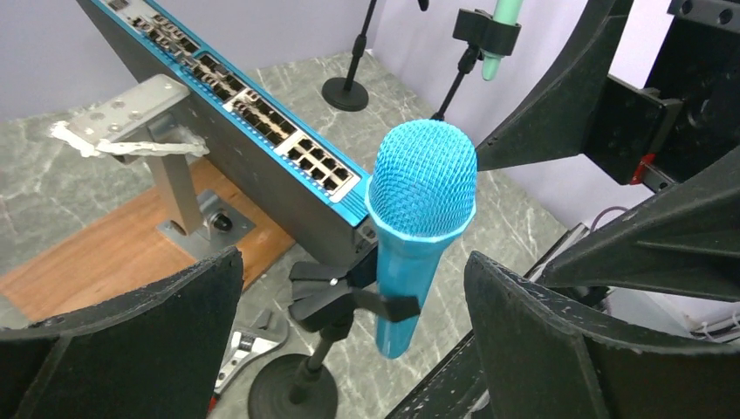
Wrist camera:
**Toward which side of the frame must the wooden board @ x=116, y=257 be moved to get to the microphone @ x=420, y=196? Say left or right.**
Right

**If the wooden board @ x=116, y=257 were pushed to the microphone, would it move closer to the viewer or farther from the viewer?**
Closer

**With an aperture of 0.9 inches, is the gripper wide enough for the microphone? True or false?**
False

